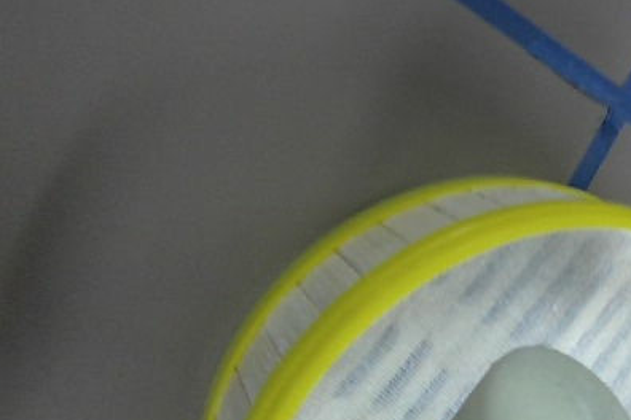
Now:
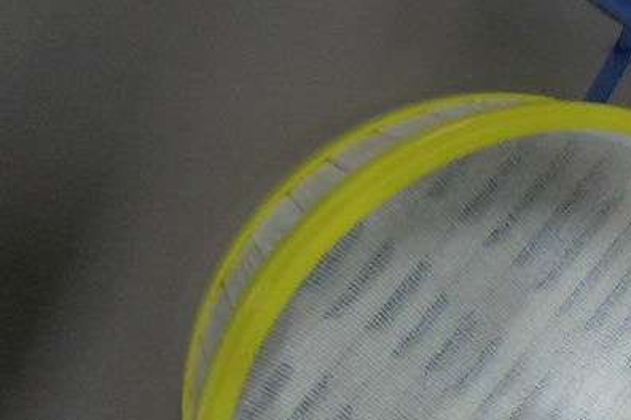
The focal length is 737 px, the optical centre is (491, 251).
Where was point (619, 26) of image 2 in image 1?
[603, 109]
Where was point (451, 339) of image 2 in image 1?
[451, 408]
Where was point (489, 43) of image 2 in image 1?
[484, 129]
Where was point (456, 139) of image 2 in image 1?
[459, 245]
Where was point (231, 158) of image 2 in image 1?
[243, 248]
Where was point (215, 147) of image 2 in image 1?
[228, 239]
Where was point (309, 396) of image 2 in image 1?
out of view
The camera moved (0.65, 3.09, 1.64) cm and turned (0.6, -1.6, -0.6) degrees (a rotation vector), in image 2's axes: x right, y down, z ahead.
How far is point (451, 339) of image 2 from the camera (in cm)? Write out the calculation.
Match in image 1: (451, 408)
Lens distortion: small
Corrected for the turn = (451, 408) rotated by (-0.6, 1.6, 0.6) degrees = (470, 416)
Disparity in y = 416 − 339 = 77 px
Pixels from centre = 416 − 251 = 165 px
Depth = (focal length × move down − pixels from centre × move ahead) / disparity = (737 × 3.09 − 165 × 1.64) / 77 = (2277.33 − 270.6) / 77 = 2006.73 / 77 = 26.1 cm
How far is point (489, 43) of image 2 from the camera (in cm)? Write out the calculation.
Match in image 1: (484, 129)
Lens distortion: small
Corrected for the turn = (484, 129) rotated by (-0.6, 1.6, 0.6) degrees = (506, 137)
Disparity in y = 137 − 43 = 94 px
Pixels from centre = 137 − 251 = -114 px
Depth = (focal length × move down − pixels from centre × move ahead) / disparity = (737 × 3.09 − (-114) × 1.64) / 94 = (2277.33 − (-186.96)) / 94 = 2464.29 / 94 = 26.2 cm
